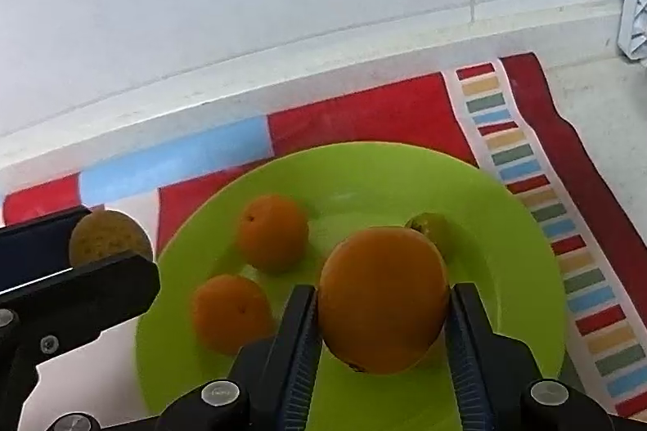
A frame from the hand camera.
Cutting the print down the middle and keeping only the right piece, would you still have most of the speckled brown-yellow fruit at pixel column 105, row 233? Return JSON. Answer: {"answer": "no"}
In normalised coordinates running from -1 at the right edge to +1 at the left edge, is the speckled brown-yellow fruit at pixel column 105, row 233's horizontal coordinate negative or positive? Return JSON. Answer: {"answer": "positive"}
